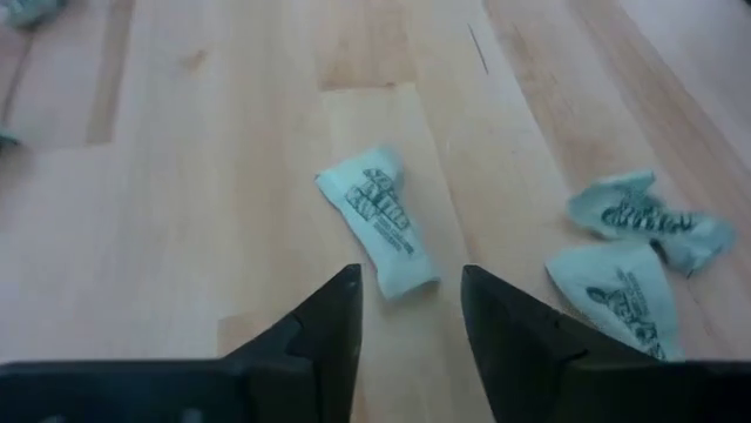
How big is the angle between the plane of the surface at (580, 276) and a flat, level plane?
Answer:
approximately 19 deg
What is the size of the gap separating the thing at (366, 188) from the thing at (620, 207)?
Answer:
approximately 6 centimeters
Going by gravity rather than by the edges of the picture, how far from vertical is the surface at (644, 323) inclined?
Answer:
approximately 82 deg
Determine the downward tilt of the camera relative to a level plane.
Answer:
approximately 63 deg
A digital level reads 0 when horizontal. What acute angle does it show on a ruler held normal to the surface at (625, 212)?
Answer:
approximately 72 deg
